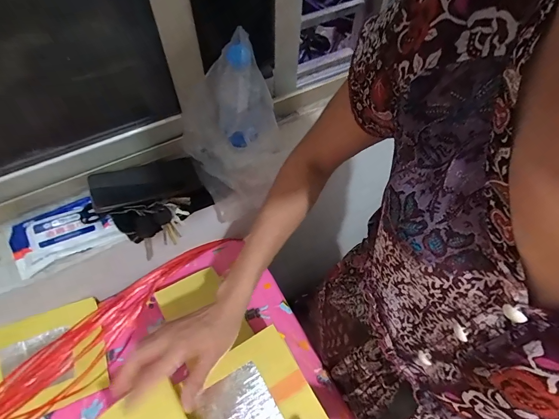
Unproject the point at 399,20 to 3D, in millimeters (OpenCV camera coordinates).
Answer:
(88, -139, 246)

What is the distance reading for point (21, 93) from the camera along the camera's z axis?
73.8cm

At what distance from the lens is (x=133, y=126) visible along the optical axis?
53.6 cm

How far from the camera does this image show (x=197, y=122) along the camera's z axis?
541 mm

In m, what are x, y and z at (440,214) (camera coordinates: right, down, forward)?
(0.111, 0.003, 0.230)

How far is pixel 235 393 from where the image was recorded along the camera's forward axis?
1.438ft

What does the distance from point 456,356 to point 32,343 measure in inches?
25.38

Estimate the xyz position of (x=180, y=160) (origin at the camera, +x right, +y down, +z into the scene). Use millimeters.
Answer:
(-182, -89, 612)

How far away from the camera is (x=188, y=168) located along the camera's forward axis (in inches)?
25.09

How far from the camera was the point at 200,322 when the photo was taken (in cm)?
40.2

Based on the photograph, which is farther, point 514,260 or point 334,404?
point 334,404

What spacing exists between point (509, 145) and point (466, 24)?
0.260 feet

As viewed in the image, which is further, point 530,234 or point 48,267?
point 48,267

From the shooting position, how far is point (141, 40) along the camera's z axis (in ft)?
1.185

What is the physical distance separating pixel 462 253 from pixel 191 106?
0.434 metres

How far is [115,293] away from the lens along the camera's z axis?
63.7 centimetres

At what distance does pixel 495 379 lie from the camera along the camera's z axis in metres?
0.217

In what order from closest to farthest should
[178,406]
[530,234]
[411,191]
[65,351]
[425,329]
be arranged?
1. [530,234]
2. [411,191]
3. [425,329]
4. [178,406]
5. [65,351]

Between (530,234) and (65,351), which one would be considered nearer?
(530,234)

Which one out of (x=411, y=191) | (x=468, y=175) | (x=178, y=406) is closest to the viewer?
(x=468, y=175)

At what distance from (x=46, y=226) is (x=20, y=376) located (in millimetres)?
255

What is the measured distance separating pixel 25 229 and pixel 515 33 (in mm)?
641

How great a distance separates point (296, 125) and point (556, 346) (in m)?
0.568
